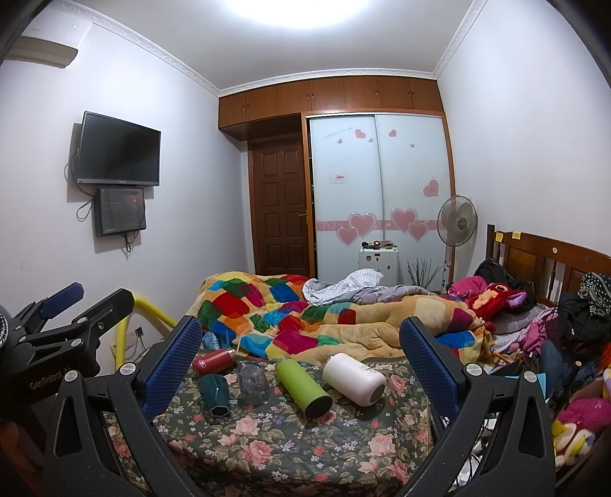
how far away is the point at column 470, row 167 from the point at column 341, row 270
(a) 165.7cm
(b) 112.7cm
a
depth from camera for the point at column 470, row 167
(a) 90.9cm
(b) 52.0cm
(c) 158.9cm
c
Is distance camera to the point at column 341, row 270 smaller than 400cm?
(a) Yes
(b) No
a
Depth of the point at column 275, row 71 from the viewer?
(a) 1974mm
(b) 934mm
a
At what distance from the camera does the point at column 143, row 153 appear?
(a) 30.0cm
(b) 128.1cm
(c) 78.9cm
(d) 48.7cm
b
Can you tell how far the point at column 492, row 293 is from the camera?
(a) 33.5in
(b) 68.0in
a
